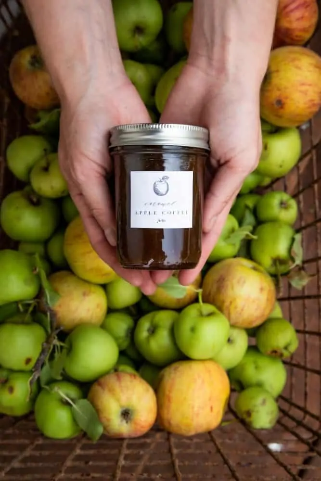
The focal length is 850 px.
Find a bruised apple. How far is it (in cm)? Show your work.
Pixel: (192, 396)
Endpoints: (169, 431), (214, 361)
Apparent span = sqrt((214 - 169)**2 + (431 - 361)**2) = 83 px
Actual span ~ 7.5 cm
Depth = focal length * actual span / apparent span = 850 * 7.5 / 83 = 76.8 cm
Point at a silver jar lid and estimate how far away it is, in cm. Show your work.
Pixel: (160, 135)
Endpoints: (110, 134), (209, 136)
Apparent span = sqrt((209 - 110)**2 + (136 - 134)**2) = 99 px
Actual span ~ 7.0 cm
Depth = focal length * actual span / apparent span = 850 * 7.0 / 99 = 60.1 cm
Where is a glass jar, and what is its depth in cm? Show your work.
Pixel: (159, 194)
Endpoints: (159, 123), (159, 269)
Apparent span = 269 - 123 = 146 px
Actual span ~ 10.3 cm
Depth = focal length * actual span / apparent span = 850 * 10.3 / 146 = 60.0 cm
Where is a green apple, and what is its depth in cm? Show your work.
Pixel: (57, 411)
Endpoints: (54, 438), (60, 381)
Apparent span = sqrt((60 - 54)**2 + (438 - 381)**2) = 57 px
Actual span ~ 5.1 cm
Depth = focal length * actual span / apparent span = 850 * 5.1 / 57 = 76.1 cm
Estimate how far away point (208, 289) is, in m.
0.830
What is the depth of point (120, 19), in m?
0.835
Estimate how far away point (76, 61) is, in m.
0.673
